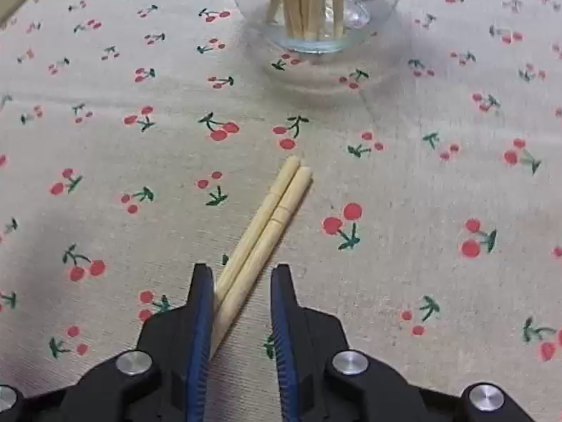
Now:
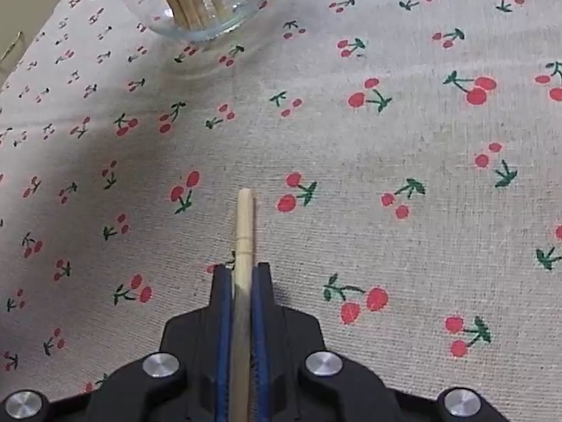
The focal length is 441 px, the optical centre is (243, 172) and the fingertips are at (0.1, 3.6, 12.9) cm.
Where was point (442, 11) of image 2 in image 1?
[554, 89]
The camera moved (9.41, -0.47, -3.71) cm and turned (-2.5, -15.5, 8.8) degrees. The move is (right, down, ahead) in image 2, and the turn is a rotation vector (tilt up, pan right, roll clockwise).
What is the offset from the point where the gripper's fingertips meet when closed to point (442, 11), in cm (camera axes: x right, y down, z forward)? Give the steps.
Match in image 1: (554, 89)
Lens distortion: too large to triangulate
Depth ≈ 15.3 cm
Right of the camera ≈ 7.8 cm
Down from the camera ≈ -6.4 cm
From the fingertips = (right, down, depth) - fingertips = (7.8, -6.4, 15.3) - (0.1, 3.6, 12.9) = (7.7, -10.0, 2.4) cm
Between the fingers? no
